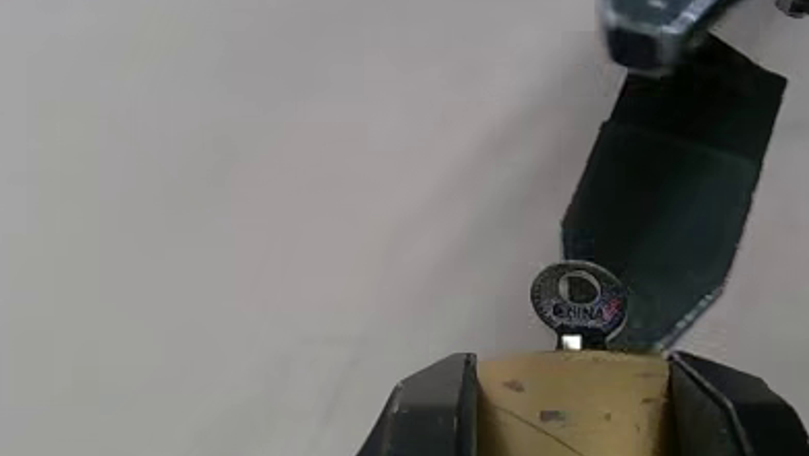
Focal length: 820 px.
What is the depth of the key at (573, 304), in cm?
10.6
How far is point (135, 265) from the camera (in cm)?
23.5
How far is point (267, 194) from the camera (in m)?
0.251
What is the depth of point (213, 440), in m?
0.203
